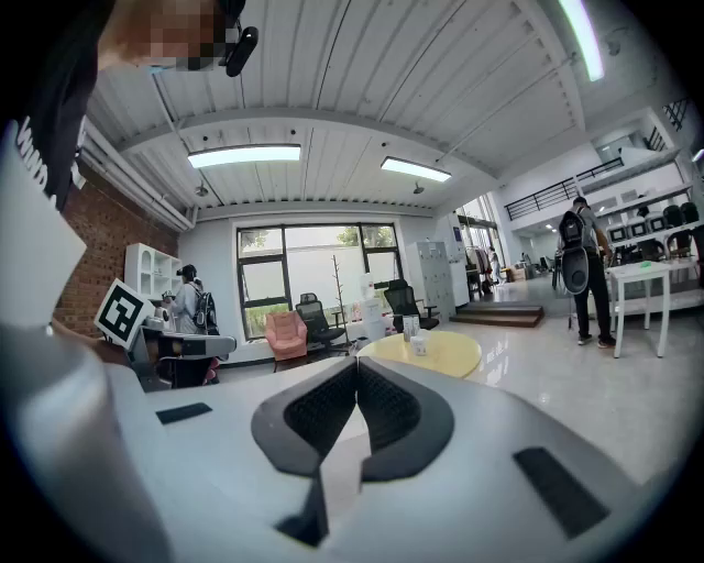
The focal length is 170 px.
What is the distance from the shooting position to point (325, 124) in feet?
4.37

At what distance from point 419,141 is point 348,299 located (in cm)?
304.2

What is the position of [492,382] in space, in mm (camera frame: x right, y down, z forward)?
(1280, 997, 1145)

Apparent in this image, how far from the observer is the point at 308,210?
306.3 centimetres

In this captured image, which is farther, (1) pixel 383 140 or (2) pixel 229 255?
(2) pixel 229 255

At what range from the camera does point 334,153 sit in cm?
196.1

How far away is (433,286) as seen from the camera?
132.17 inches

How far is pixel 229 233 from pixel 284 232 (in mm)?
1082

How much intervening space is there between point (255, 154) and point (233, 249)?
202.5cm

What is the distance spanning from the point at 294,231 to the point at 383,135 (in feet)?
8.21

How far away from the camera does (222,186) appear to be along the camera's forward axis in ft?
6.67

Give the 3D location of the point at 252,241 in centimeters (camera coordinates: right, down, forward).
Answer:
(-213.2, -72.3, 305.2)

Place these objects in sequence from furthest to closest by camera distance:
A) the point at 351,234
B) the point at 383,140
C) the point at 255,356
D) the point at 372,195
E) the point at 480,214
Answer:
the point at 480,214 → the point at 351,234 → the point at 372,195 → the point at 255,356 → the point at 383,140

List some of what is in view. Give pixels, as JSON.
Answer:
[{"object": "backpack", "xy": [580, 263]}]

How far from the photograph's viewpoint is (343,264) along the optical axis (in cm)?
360.8

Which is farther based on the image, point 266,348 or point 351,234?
point 351,234

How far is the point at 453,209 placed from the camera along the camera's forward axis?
3.58 meters

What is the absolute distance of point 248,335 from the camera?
9.105 ft
